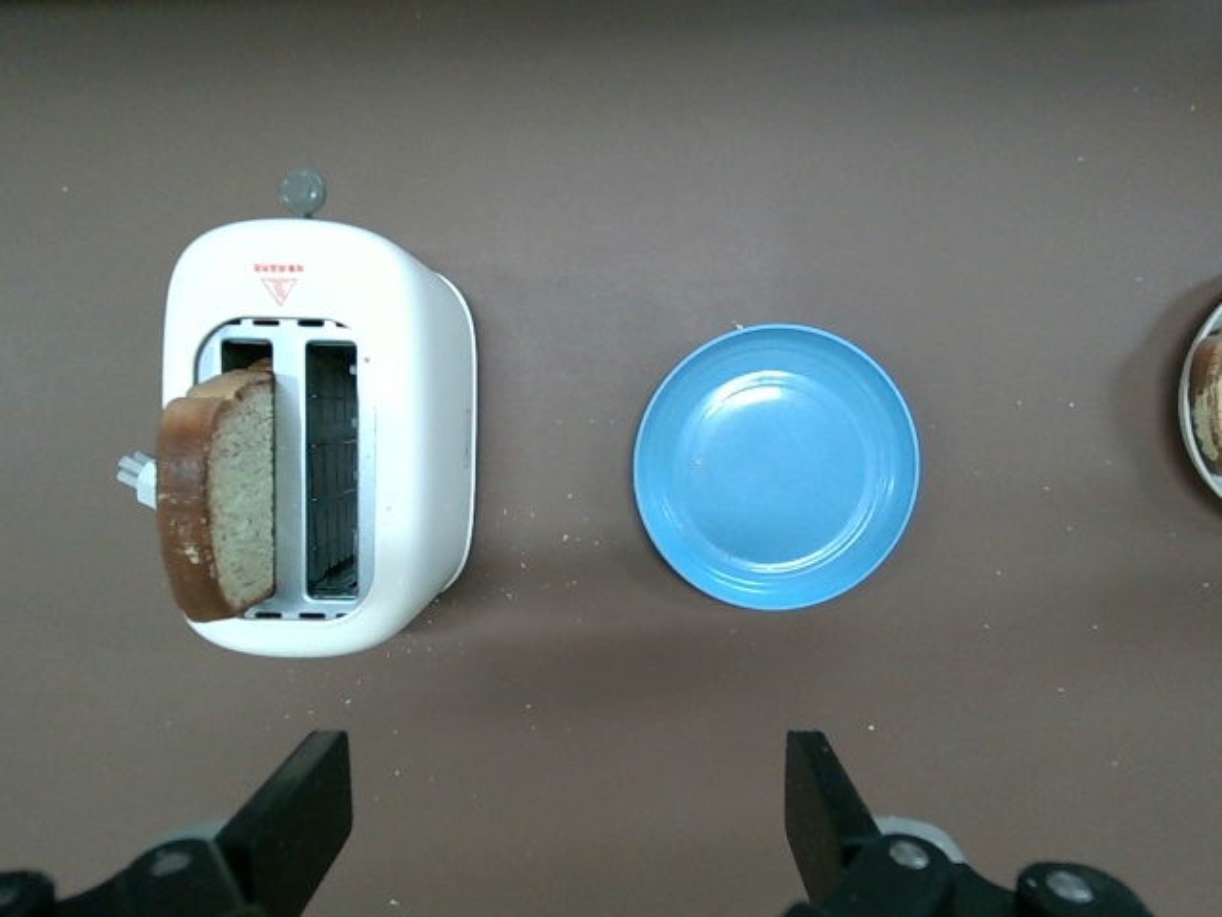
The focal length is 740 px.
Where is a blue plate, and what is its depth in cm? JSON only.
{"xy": [778, 457], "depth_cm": 52.9}
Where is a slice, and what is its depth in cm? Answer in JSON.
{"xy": [218, 430], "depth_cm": 30.5}
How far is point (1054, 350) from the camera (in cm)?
53.5
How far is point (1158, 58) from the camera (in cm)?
51.9
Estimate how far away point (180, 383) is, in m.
0.36
